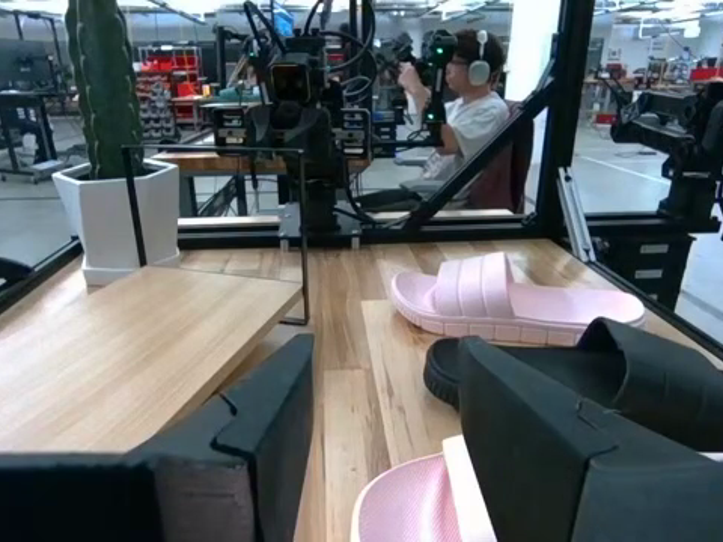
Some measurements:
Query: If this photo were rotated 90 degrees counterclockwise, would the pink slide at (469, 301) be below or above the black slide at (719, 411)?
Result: Below.
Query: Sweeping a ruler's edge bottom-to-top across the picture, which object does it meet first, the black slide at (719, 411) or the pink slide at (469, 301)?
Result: The black slide.
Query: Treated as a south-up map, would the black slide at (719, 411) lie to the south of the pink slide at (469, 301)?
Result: No.
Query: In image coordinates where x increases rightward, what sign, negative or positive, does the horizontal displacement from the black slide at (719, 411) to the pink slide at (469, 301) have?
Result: Negative.
